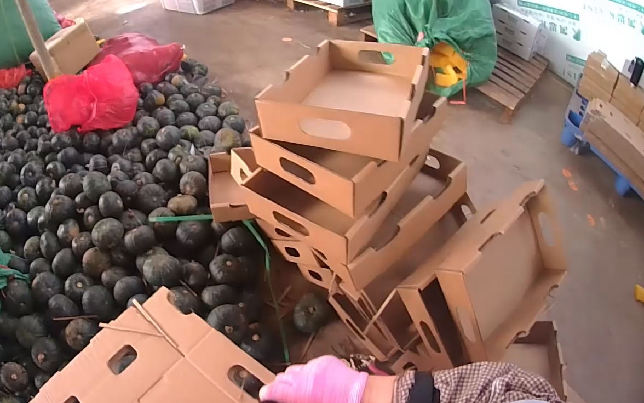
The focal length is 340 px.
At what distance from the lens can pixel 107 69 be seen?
3.951ft

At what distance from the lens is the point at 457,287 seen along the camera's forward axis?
48.5 cm

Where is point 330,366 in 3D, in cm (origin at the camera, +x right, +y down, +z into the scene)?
(1.7, 19.2, 36.4)

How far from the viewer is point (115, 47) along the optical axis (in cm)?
159.9

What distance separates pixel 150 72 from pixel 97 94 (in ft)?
1.198

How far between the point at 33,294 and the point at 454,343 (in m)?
1.066

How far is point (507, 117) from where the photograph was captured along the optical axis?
149.8cm

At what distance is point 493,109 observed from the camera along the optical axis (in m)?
1.531

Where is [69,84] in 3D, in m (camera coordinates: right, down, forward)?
(-1.063, -0.521, 1.084)

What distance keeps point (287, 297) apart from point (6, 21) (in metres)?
2.533

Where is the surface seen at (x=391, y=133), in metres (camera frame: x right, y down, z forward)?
(0.090, -0.085, 0.418)

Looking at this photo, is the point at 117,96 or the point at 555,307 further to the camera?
the point at 117,96

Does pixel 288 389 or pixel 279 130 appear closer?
pixel 288 389

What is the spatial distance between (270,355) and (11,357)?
0.773m

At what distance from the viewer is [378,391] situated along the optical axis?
13.30 inches

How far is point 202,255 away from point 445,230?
25.00 inches

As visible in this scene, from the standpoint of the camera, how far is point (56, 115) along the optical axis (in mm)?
1061

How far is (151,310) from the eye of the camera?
0.495m

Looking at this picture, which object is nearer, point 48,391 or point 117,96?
point 48,391

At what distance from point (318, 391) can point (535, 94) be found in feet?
6.583

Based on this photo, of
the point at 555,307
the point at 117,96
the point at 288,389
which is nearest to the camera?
the point at 288,389

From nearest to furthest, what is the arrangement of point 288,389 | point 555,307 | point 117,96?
point 288,389 < point 555,307 < point 117,96

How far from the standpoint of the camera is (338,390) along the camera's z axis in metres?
0.333
